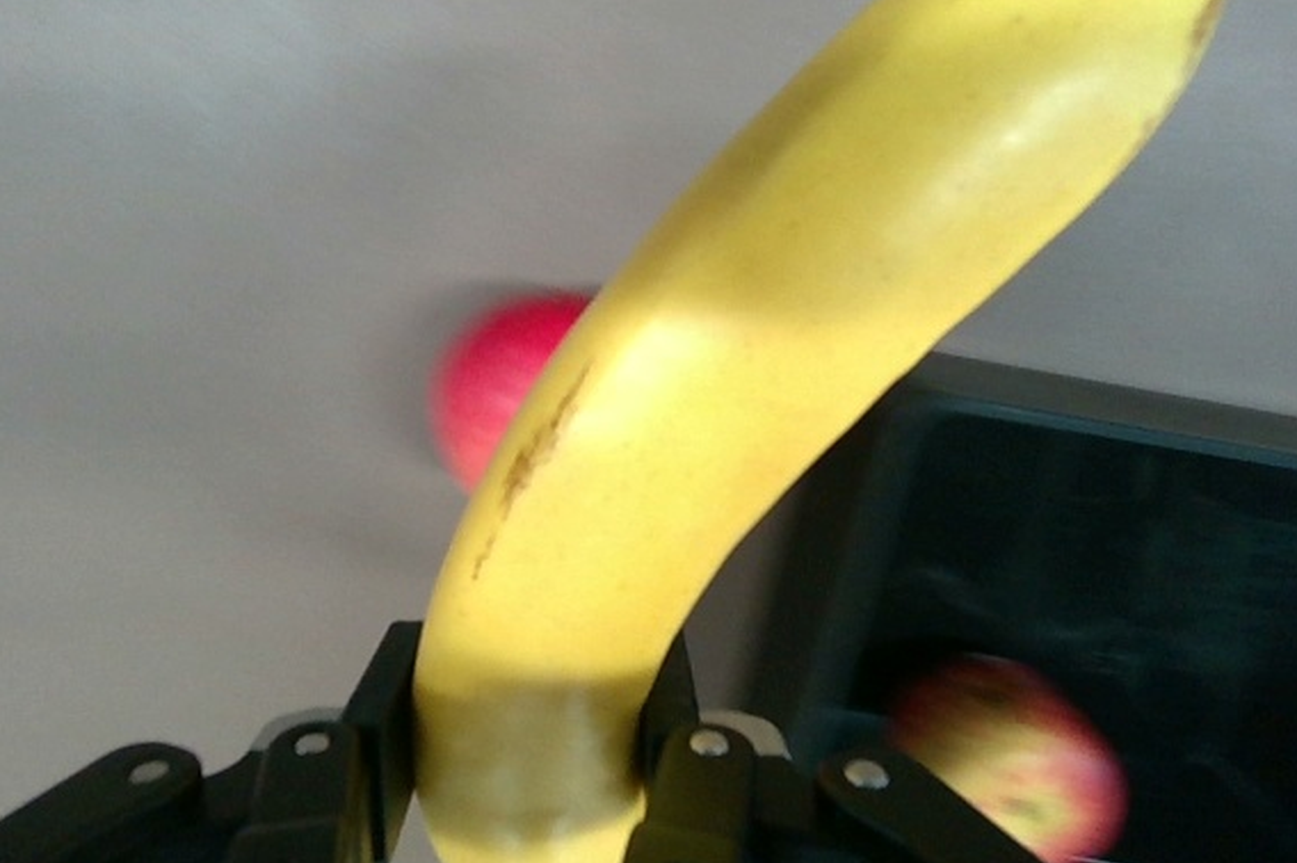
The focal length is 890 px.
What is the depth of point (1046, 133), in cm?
9.0
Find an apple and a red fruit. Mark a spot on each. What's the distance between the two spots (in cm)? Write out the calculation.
Apple: pixel (983, 722), depth ≈ 31.8 cm
Red fruit: pixel (485, 370), depth ≈ 27.9 cm
Gap in the image plane ≈ 21.7 cm
Depth gap = 31.8 - 27.9 = 3.9 cm
Distance = √(gap in the image plane² + depth gap²) = √(21.7² + 3.9²) = 22.0 cm
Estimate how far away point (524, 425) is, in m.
0.11
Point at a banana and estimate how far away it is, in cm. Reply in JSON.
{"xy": [962, 119], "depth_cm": 9.1}
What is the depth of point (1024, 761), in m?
0.31
